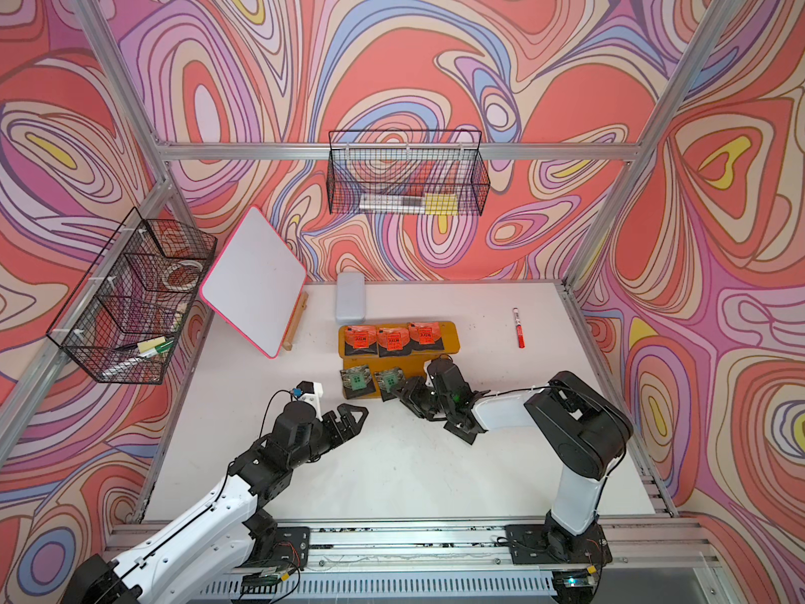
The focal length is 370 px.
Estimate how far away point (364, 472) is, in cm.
84.9
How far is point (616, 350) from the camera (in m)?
1.037
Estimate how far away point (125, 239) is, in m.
0.780
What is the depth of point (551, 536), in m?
0.659
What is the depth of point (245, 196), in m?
1.024
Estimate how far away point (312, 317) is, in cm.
113.0
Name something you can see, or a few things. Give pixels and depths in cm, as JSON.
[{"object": "white plastic box", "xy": [351, 286], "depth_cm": 119.3}, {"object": "wooden whiteboard stand", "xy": [297, 323], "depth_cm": 105.4}]
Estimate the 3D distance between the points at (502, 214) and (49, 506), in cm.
120.3
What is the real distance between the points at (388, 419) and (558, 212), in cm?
76.4
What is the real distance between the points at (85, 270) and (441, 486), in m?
0.838
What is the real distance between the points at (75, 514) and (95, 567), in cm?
34.8
